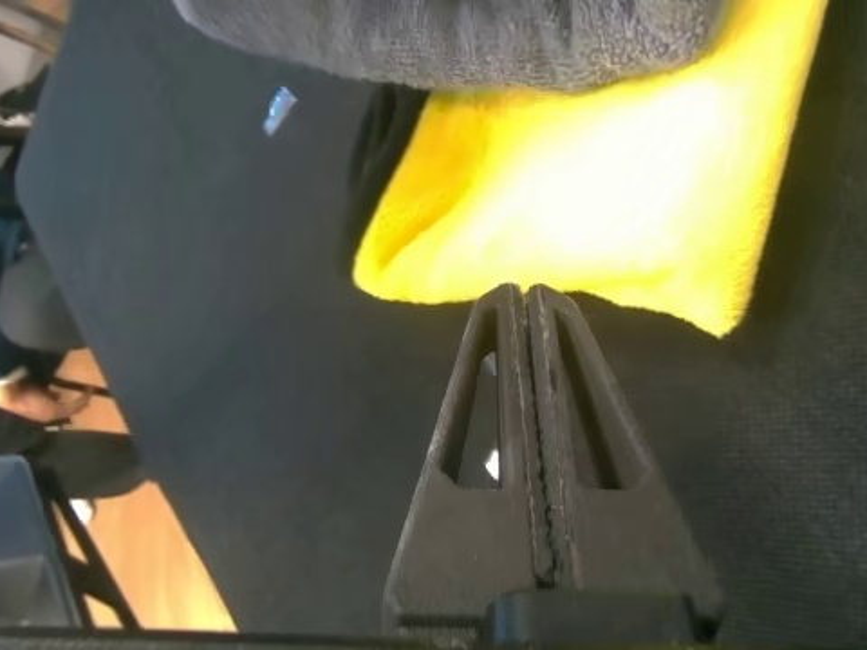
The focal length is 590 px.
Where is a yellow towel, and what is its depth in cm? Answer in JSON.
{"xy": [595, 192], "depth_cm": 15.3}
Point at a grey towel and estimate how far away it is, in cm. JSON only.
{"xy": [427, 44], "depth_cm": 15.9}
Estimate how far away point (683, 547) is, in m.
0.078
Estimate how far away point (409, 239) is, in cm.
19.1
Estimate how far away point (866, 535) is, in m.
0.144
